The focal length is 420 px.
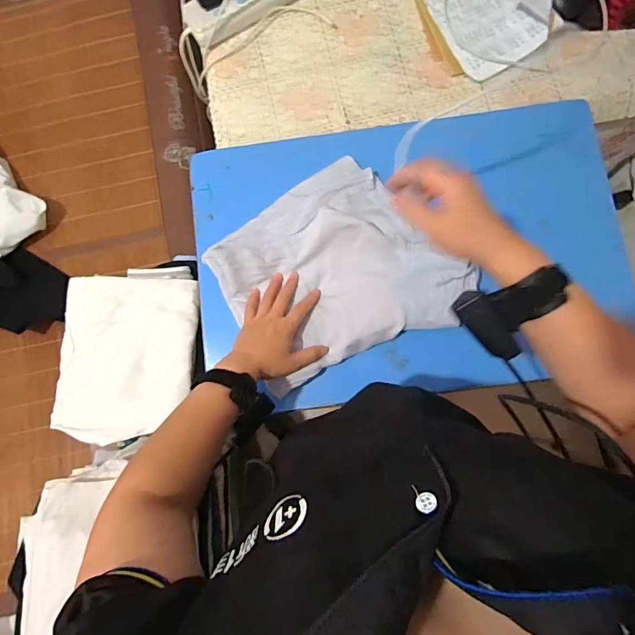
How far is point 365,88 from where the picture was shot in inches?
25.94

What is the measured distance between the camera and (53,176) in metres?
1.05

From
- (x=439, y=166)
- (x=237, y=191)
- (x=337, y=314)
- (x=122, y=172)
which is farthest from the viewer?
(x=122, y=172)

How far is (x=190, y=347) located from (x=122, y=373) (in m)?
0.12

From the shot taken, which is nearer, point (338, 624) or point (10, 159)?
point (338, 624)

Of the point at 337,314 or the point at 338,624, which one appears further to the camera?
the point at 337,314

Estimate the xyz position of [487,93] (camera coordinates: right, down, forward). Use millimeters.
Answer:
(264, -349, 651)

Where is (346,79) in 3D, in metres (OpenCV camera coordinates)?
(0.045, -0.376, 0.662)

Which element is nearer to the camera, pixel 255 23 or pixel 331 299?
pixel 331 299

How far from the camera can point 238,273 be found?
1.884ft

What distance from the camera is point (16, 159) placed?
3.516 feet

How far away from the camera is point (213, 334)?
1.938ft

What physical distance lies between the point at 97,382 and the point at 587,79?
3.092 feet

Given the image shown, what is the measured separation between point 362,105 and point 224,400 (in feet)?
1.65

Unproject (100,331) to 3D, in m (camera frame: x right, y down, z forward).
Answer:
(-0.384, 0.025, 0.741)

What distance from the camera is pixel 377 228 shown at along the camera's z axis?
0.57 meters

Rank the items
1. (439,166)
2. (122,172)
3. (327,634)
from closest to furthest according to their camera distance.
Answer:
(327,634), (439,166), (122,172)

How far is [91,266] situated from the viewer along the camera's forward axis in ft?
3.20

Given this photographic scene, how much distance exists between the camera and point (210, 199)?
0.62 meters

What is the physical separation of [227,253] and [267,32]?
0.40 meters

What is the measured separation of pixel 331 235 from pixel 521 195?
301 millimetres

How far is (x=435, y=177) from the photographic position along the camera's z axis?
37.4 centimetres

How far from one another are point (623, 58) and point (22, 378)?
129.2 cm
